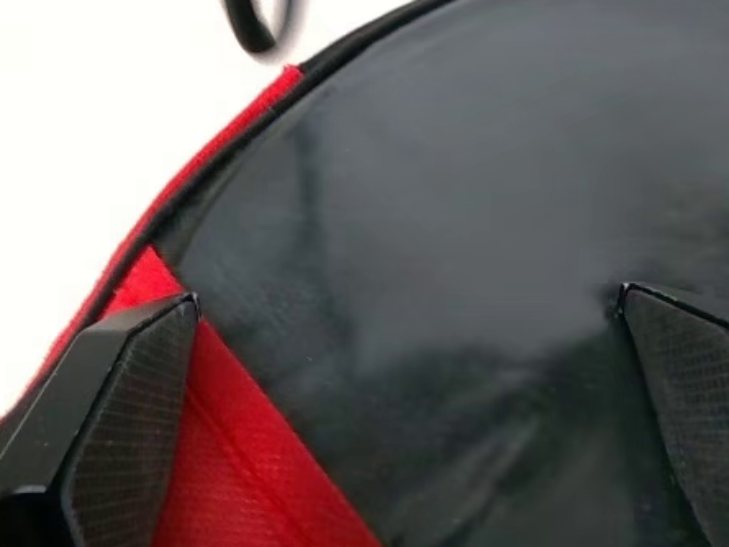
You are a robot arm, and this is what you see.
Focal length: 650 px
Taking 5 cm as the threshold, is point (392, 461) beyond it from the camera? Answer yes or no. yes
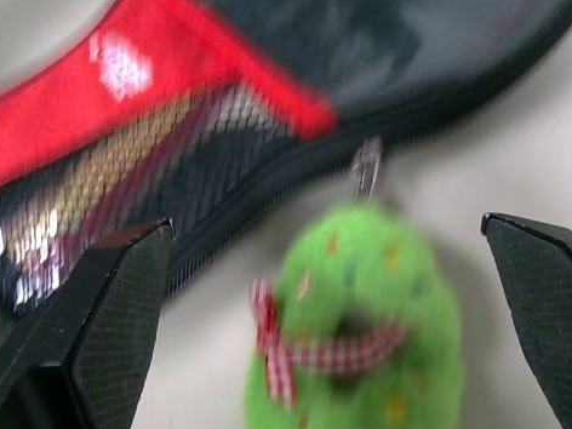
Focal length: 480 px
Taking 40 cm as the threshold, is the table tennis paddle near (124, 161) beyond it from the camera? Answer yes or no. no
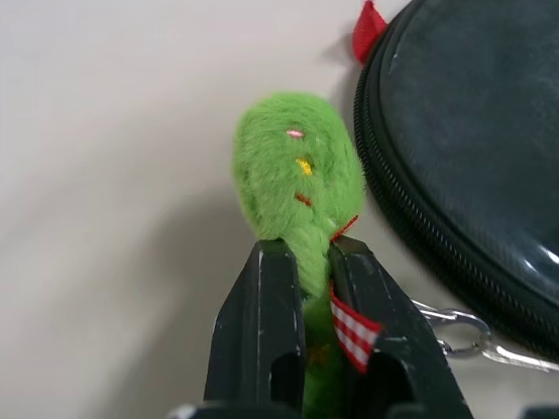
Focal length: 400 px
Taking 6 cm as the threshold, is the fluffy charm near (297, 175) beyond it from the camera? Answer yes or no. yes
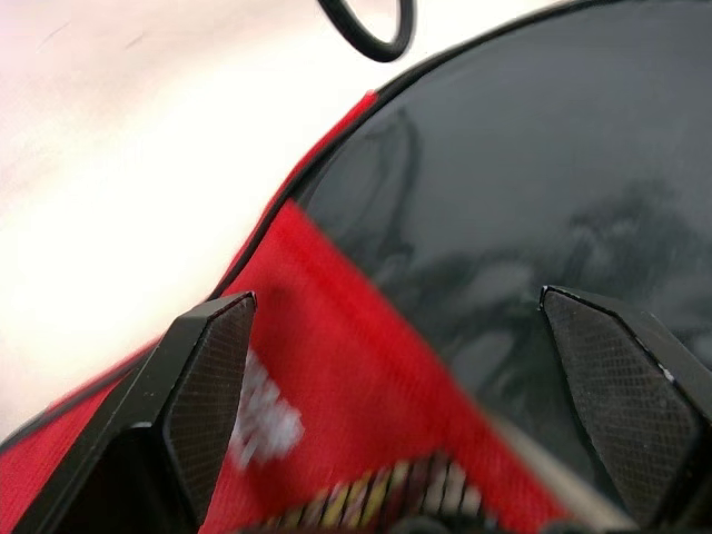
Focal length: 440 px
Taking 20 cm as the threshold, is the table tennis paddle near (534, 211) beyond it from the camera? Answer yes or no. no
